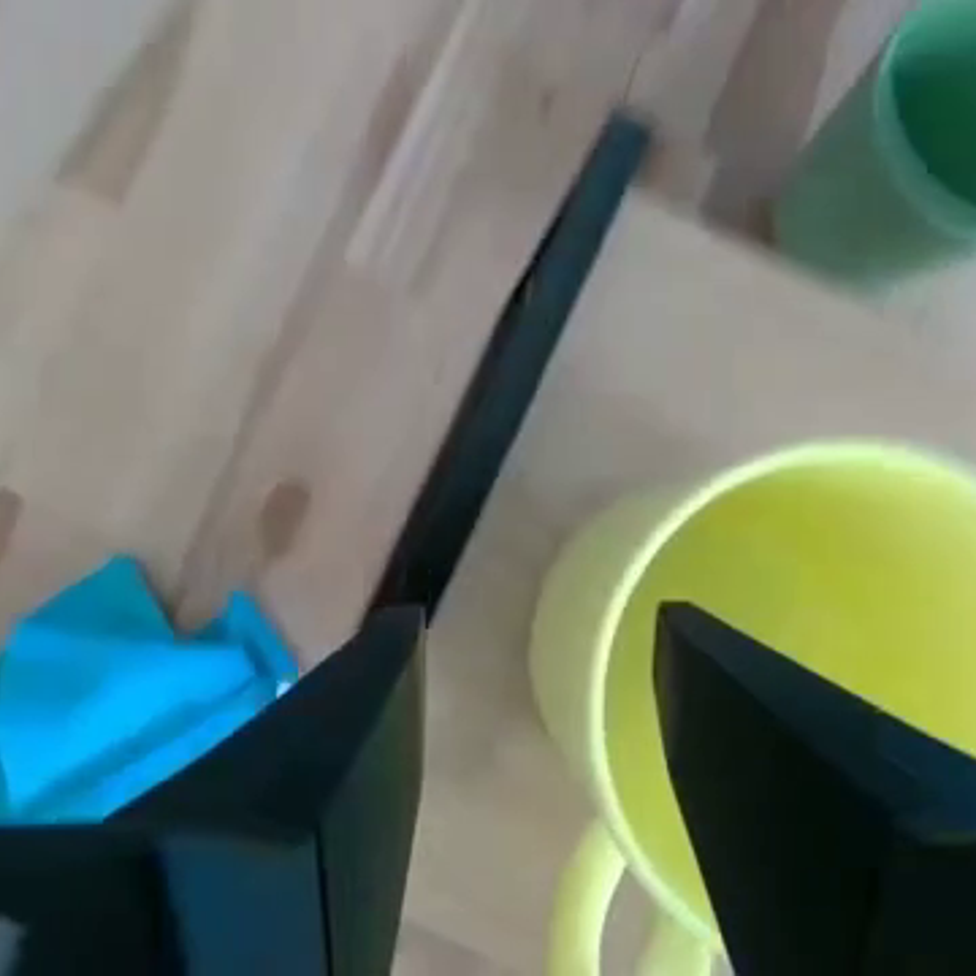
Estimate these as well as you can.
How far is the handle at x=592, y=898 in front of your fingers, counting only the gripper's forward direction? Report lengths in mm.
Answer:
76 millimetres.
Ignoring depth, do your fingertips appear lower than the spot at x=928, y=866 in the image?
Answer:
No.
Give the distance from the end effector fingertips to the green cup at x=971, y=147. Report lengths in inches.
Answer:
12.6 inches.
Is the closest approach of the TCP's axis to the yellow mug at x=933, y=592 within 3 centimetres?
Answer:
No.
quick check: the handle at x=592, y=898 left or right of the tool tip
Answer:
Right.
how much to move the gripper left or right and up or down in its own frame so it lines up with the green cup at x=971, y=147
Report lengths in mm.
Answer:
Right 179 millimetres / up 62 millimetres.
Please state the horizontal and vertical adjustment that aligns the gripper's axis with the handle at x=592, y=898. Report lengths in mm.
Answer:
Right 20 millimetres / down 119 millimetres.
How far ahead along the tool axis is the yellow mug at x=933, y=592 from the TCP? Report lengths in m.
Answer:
0.051 metres.
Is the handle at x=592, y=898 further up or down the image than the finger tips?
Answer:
Down.
